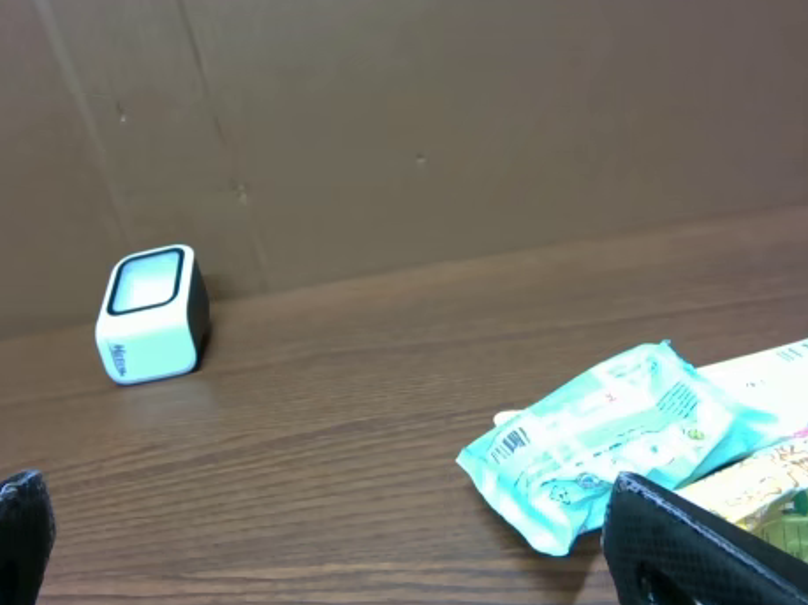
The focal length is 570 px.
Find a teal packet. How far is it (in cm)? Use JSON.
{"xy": [641, 419], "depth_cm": 27.7}
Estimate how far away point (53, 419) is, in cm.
51.4
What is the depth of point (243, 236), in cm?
64.2
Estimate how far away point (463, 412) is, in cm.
39.3
